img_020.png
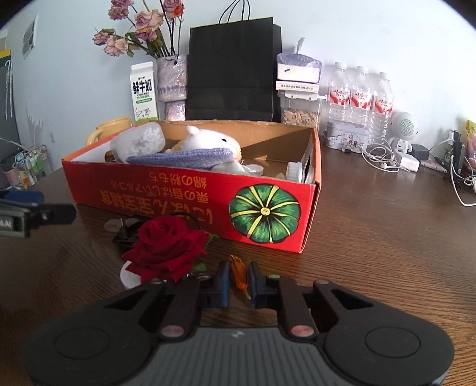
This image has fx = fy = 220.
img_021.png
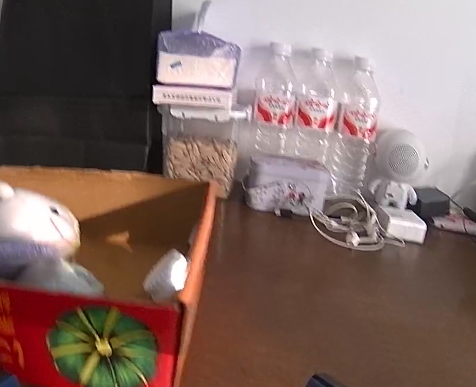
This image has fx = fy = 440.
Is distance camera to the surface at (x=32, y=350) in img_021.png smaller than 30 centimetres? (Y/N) Y
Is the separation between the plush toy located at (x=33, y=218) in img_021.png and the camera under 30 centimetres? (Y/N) Y
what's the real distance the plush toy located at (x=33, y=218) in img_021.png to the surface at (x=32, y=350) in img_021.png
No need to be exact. Somewhere around 8 centimetres.
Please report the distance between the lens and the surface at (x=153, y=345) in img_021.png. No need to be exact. Around 20 centimetres.
